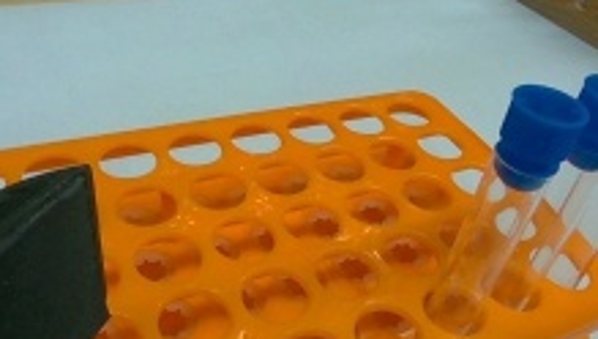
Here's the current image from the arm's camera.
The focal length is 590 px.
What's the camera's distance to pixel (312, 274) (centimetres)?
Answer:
Somewhere near 16.8 cm.
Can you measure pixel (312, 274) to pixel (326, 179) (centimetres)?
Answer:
My estimate is 4.4 cm.
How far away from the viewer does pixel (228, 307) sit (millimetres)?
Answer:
156 mm from the camera.
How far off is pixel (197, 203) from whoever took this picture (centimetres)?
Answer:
18.6 cm.
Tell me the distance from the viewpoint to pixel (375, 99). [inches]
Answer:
I'd estimate 9.7 in.
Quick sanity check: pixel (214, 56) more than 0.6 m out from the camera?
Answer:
no
